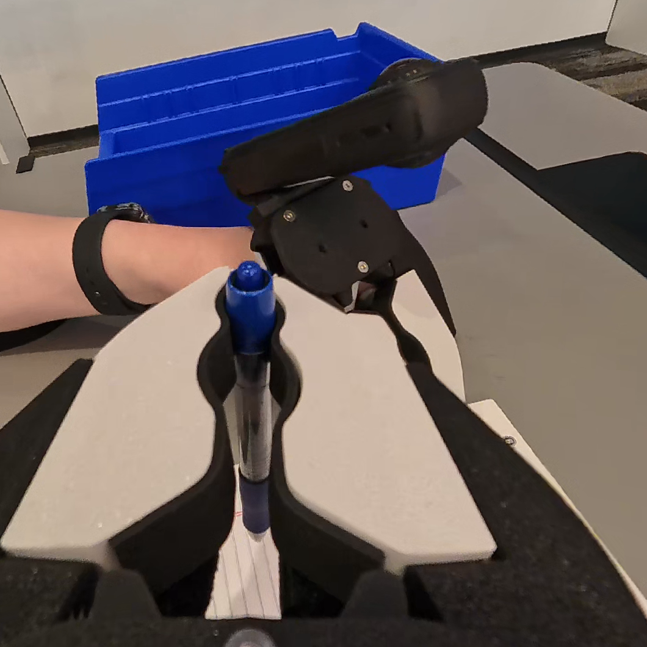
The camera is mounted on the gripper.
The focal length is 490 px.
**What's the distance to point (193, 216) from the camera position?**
The estimated depth of point (193, 216) from the camera is 37.1 cm.

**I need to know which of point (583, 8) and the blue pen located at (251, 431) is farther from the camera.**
Ranking point (583, 8) and the blue pen located at (251, 431) by depth, the farther comes out as point (583, 8).

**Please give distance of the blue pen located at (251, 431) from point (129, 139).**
The estimated distance from point (129, 139) to the blue pen located at (251, 431) is 45.5 cm.

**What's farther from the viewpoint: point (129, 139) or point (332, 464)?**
Between point (332, 464) and point (129, 139), the one that lies farther from the camera is point (129, 139).

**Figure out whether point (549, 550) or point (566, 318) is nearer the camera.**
Of point (549, 550) and point (566, 318), the one nearer the lens is point (549, 550).

